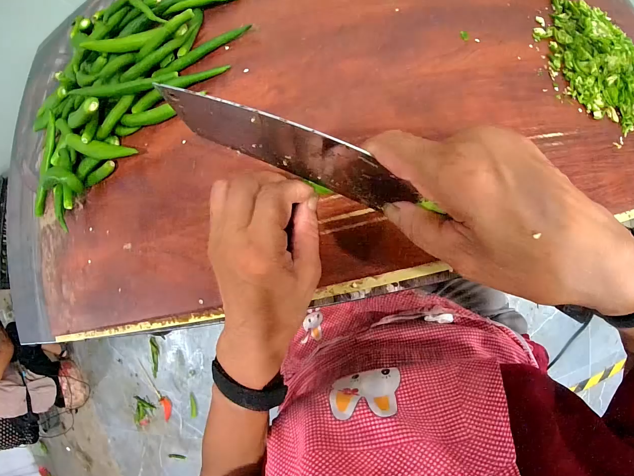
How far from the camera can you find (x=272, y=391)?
225 mm

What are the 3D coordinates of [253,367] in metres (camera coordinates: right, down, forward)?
(-0.047, 0.094, 0.210)

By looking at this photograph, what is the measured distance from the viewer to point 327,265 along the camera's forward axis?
0.781 feet

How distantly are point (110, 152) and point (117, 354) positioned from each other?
4.112 ft

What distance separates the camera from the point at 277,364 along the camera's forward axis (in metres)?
0.215

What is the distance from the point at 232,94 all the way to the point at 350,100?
0.113m

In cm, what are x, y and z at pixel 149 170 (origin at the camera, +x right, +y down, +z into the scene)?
(-17.1, -7.2, 28.0)

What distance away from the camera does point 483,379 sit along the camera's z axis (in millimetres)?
206

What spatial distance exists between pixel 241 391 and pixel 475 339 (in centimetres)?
23.0

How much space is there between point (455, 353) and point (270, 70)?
324 millimetres

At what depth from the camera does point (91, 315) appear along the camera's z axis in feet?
0.958

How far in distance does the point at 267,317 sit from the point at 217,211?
3.08 inches

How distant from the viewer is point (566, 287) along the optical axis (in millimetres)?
91

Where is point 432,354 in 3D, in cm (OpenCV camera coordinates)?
(11.4, 11.5, 27.7)

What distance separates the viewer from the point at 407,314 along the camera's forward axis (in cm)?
32.7

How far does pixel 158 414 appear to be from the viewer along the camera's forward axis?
3.533ft

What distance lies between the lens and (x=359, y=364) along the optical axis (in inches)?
11.87

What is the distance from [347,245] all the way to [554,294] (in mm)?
158
